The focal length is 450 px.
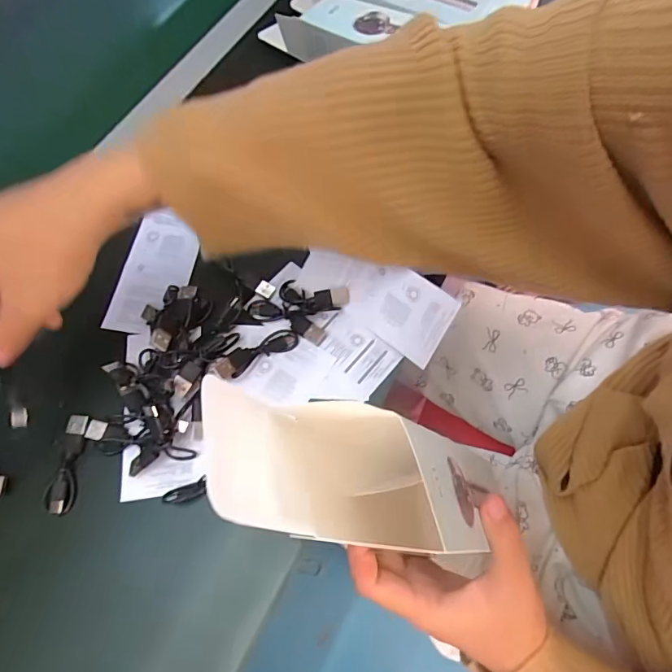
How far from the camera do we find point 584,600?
1.204ft

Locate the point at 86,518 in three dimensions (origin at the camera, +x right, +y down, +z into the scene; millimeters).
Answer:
(-163, 119, 296)

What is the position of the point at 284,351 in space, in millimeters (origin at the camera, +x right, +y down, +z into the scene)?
(-38, 12, 336)

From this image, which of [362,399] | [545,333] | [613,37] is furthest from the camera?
[545,333]

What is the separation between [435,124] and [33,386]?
1.032 ft

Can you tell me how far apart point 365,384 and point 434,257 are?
100 mm

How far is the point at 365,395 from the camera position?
32.2cm

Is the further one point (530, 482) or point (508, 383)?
point (508, 383)

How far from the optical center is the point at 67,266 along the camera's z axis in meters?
0.23

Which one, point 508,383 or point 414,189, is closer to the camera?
point 414,189

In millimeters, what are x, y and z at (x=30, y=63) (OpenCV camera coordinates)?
(-694, -620, 1032)

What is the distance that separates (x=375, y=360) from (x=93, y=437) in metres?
0.20

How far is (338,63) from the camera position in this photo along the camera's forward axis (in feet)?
0.80

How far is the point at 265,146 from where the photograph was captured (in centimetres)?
23.6

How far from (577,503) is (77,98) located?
108.6cm

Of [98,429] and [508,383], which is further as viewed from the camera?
[508,383]

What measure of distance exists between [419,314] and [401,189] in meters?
0.09

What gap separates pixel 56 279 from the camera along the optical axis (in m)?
0.24

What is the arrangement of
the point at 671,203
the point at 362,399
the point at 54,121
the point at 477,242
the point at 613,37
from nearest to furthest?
the point at 613,37 < the point at 671,203 < the point at 477,242 < the point at 362,399 < the point at 54,121

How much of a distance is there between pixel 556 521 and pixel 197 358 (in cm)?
31.0

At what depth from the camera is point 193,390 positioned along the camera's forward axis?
318 mm

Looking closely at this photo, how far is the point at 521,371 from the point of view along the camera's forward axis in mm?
476

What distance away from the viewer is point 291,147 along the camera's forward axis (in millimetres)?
238
